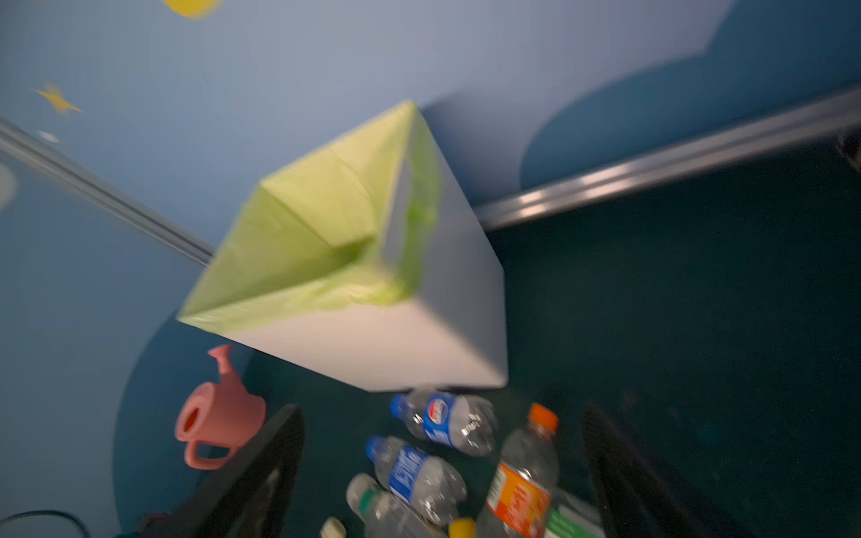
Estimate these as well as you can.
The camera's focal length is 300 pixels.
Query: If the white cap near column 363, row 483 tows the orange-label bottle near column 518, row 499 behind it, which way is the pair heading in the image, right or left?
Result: left
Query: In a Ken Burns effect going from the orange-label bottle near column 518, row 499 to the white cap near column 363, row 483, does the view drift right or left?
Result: left
